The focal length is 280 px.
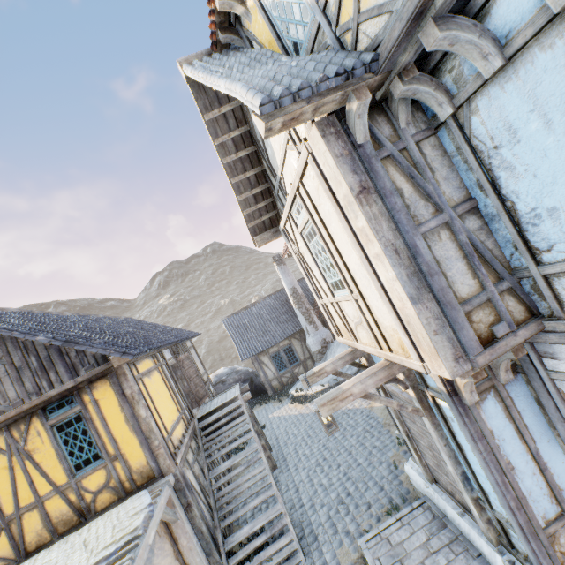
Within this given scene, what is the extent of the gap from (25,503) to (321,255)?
837cm

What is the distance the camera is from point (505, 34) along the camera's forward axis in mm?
2193

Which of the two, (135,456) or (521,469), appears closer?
(521,469)

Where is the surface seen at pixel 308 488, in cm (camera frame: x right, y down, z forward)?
(79, 625, 857)

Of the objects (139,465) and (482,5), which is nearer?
(482,5)

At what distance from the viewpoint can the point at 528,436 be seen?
339 cm

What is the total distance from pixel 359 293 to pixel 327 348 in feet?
47.3

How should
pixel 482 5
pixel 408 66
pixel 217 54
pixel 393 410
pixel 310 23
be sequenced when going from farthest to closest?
pixel 393 410, pixel 217 54, pixel 310 23, pixel 408 66, pixel 482 5

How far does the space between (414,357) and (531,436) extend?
5.93 ft

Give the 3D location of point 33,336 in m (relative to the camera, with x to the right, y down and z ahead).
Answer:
(-5.16, 1.13, 5.86)

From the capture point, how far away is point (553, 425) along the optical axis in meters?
3.42

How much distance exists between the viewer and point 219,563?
22.1ft

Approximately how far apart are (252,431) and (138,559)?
494cm

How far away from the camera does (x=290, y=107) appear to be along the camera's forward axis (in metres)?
2.56

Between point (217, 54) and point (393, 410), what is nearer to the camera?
point (217, 54)

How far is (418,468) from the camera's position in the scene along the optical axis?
5965 millimetres

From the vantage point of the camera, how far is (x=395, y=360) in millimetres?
3834

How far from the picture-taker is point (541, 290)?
2777 millimetres

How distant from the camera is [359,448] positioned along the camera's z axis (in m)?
9.16

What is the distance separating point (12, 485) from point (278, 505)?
6.07 meters

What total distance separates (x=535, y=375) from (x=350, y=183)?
309 centimetres

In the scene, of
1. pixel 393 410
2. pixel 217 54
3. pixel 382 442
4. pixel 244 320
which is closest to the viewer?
pixel 217 54

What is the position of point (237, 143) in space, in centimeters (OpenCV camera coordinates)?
(-94, -292, 593)
